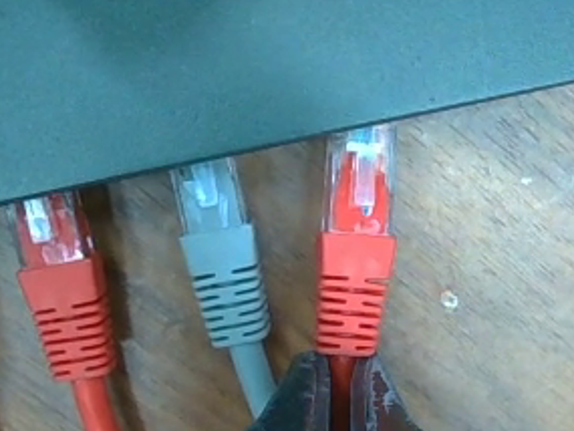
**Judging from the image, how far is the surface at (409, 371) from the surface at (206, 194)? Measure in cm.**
5.6 centimeters

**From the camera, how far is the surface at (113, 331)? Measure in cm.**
15.9 centimeters

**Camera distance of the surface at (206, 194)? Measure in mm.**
144 millimeters

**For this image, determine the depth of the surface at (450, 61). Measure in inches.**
5.1 inches

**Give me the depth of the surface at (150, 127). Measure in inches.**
5.1 inches

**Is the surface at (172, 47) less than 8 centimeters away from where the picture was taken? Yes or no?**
no

